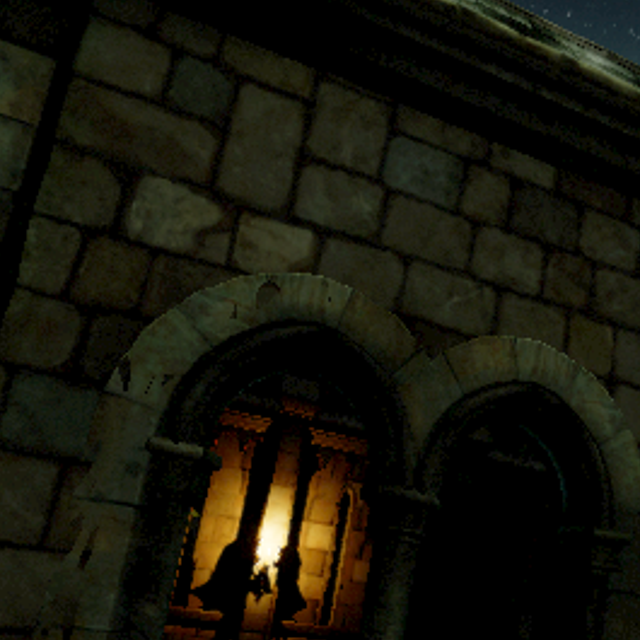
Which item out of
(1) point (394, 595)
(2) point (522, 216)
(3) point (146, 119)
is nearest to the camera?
(1) point (394, 595)

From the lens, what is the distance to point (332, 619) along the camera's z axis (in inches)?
568

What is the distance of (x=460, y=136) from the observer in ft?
12.5

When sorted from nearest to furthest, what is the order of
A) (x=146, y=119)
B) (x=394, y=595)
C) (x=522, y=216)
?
(x=394, y=595) → (x=146, y=119) → (x=522, y=216)

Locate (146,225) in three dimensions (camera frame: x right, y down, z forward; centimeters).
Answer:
(-65, -35, 330)

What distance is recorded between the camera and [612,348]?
3.67m

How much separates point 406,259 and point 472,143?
0.72 meters

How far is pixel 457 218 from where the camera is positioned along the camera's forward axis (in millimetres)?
3665

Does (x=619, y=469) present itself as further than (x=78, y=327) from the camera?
Yes

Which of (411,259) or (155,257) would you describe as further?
(411,259)

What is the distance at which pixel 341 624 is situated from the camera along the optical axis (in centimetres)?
1446

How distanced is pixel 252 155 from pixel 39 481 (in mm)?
1556

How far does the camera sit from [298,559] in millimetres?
14667

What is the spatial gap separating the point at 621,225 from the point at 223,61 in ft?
6.66

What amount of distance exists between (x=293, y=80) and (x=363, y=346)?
121cm

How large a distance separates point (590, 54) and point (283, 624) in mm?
11584

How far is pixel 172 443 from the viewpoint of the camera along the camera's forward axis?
9.95 ft

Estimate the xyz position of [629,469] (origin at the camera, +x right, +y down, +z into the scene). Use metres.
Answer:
(1.48, 0.71, 3.47)

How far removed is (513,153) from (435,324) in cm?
102

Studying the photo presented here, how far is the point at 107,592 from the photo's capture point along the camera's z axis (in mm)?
2842

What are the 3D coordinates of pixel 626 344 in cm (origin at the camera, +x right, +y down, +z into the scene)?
(153, 11, 370)

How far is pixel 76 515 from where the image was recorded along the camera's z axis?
9.53ft

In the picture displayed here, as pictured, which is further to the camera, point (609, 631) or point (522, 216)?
point (522, 216)
